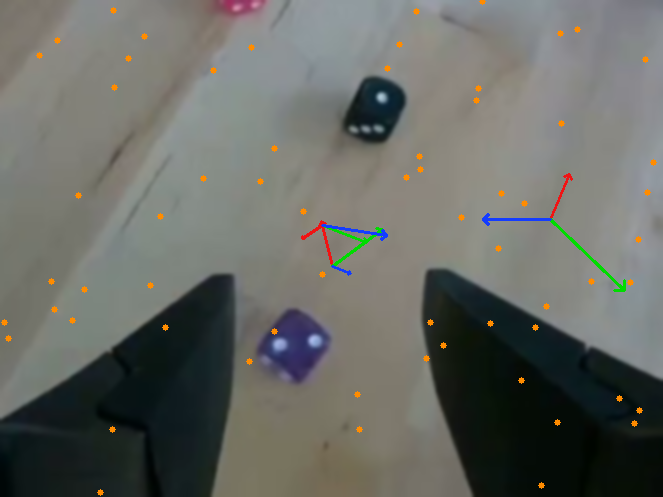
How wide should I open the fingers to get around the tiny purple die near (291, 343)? 0.5 inches
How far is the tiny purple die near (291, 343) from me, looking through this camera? 5.6 inches
